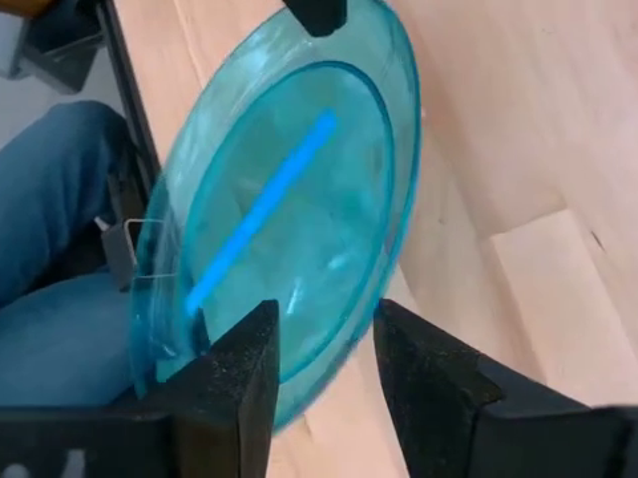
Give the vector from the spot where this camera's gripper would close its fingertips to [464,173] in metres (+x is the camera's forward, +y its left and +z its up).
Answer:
(0.136, -0.077, 0.056)

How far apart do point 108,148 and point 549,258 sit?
1.928 feet

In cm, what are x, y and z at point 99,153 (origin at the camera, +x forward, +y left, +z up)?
(60.1, 31.9, 12.4)

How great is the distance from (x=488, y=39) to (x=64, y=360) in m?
0.540

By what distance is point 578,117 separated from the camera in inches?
8.89

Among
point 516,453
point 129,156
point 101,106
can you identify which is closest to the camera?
point 516,453

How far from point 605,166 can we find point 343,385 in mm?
185

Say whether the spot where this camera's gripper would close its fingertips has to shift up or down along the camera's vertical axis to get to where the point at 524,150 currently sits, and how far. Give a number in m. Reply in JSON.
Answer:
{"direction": "up", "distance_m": 0.066}

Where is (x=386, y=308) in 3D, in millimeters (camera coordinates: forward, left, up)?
(101, -15, -16)

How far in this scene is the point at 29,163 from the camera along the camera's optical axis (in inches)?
22.36

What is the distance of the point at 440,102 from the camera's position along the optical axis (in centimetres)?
25.1

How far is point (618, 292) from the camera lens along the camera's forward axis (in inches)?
8.55

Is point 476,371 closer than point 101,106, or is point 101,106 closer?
point 476,371

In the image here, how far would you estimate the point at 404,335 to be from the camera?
85mm

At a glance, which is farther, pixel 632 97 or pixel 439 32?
pixel 439 32

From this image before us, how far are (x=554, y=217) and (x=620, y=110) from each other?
5.9cm

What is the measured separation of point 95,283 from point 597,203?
52.6cm

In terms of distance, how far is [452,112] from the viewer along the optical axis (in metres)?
0.249

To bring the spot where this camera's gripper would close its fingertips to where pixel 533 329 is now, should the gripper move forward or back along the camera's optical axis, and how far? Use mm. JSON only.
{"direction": "forward", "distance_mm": 121}

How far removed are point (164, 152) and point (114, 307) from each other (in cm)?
25.6

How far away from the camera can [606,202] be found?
220mm

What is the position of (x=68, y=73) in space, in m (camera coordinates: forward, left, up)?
(0.828, 0.503, 0.332)

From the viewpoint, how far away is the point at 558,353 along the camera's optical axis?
0.226 metres

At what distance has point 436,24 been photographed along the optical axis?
25.4 cm

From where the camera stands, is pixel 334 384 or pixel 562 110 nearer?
pixel 562 110

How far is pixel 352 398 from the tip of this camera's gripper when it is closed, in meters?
0.175

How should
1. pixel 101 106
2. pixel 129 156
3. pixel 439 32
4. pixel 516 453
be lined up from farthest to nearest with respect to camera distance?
pixel 101 106 → pixel 129 156 → pixel 439 32 → pixel 516 453
